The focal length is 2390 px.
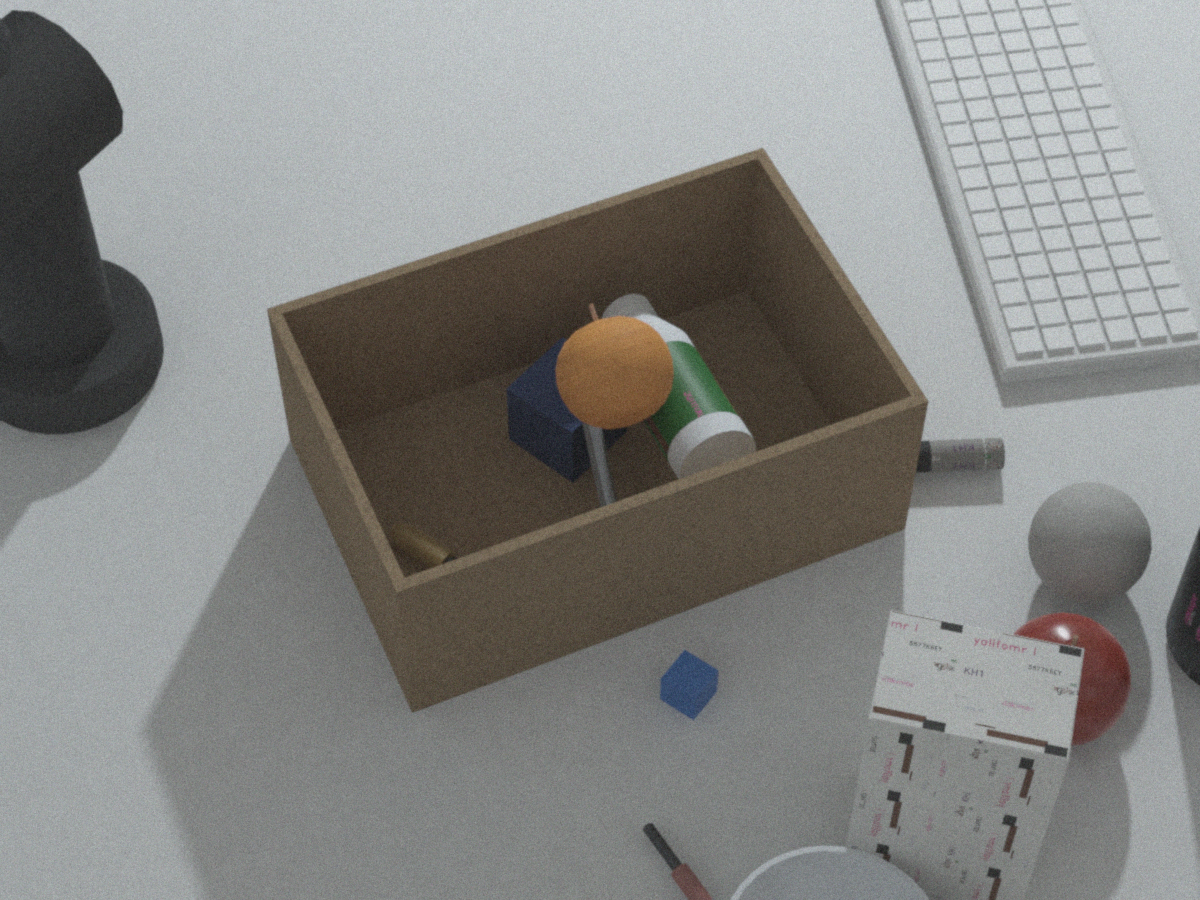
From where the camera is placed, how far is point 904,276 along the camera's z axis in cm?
146.8

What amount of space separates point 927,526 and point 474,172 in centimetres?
38.2

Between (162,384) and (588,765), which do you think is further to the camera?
(162,384)

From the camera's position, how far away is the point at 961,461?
1368mm

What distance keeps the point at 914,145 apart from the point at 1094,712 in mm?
452

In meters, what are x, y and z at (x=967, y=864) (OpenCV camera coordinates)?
(0.183, 0.206, 1.186)

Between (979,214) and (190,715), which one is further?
(979,214)

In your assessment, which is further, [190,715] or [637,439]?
[637,439]

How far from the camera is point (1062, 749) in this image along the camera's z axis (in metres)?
1.088

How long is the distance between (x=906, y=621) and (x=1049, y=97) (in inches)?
21.04

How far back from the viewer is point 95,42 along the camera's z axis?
1589 mm

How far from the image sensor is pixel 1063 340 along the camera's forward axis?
4.648 ft

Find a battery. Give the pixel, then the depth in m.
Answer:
(961, 455), 1.367 m

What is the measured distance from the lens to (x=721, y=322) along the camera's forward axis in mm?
1443

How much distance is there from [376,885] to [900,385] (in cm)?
38.0

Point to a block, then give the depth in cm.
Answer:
[689, 684], 127.1 cm

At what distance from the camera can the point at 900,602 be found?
4.357ft

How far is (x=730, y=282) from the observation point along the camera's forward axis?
1.444 metres

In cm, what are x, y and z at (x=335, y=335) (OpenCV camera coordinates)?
(-14.7, -6.4, 132.8)
